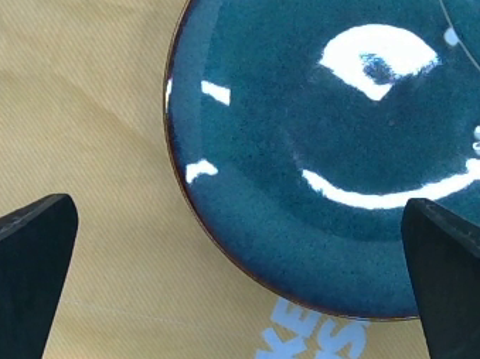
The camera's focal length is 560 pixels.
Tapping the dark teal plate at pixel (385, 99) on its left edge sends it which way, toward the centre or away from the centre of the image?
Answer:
away from the centre
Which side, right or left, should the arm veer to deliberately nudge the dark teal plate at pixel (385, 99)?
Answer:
right
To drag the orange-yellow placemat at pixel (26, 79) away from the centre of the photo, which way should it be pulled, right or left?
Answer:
left
